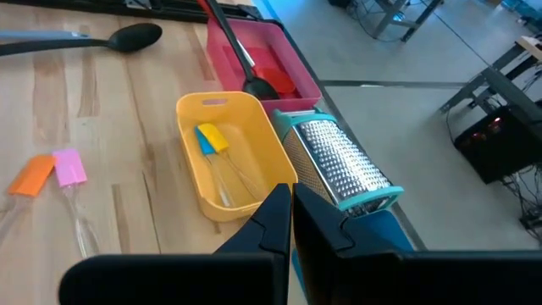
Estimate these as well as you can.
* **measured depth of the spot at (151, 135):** 46.0 cm.
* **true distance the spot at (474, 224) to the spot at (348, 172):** 213.2 cm.
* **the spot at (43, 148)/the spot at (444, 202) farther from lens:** The spot at (444, 202).
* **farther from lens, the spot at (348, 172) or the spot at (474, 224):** The spot at (474, 224).
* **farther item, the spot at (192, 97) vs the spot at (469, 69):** The spot at (469, 69).
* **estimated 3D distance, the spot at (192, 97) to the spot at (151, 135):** 10.1 cm.
